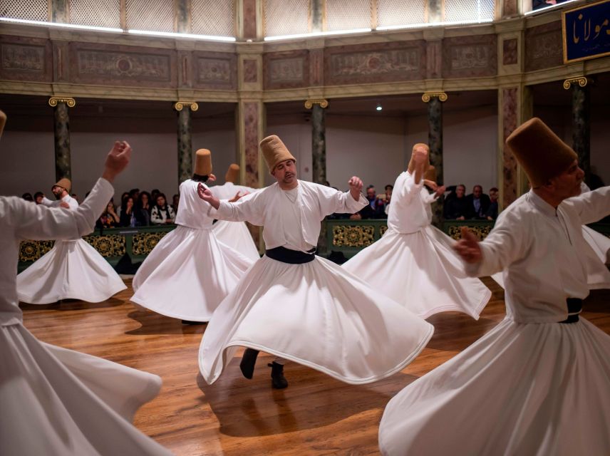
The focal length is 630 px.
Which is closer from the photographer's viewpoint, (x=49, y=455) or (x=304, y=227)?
(x=49, y=455)

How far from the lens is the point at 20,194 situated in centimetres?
1405

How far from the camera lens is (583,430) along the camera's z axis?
2408 mm

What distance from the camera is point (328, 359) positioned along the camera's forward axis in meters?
3.86

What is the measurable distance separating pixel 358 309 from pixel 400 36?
845cm

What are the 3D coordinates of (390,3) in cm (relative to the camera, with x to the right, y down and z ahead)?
(163, -431, 1210)

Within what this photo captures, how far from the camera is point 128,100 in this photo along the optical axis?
12.1m

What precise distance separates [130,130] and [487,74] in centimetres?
836

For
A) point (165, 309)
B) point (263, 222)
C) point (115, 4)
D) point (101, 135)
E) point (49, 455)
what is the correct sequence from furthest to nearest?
point (101, 135)
point (115, 4)
point (165, 309)
point (263, 222)
point (49, 455)

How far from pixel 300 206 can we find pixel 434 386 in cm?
196

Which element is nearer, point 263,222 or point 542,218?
point 542,218

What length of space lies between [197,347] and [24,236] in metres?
3.42

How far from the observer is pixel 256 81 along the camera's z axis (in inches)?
474

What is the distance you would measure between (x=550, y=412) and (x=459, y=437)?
0.37 meters

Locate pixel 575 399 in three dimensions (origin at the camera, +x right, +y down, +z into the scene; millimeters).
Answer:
(1048, 664, 2445)

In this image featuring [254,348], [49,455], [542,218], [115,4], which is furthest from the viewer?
[115,4]

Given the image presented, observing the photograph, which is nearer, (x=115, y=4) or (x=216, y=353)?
(x=216, y=353)

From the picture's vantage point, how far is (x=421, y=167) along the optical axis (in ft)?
19.1

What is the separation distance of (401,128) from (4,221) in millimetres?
14498

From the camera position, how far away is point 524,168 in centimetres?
286

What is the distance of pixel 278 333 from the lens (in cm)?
389

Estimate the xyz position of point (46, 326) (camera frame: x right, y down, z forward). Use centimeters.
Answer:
(-278, 106, 680)

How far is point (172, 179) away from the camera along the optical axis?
1562 centimetres
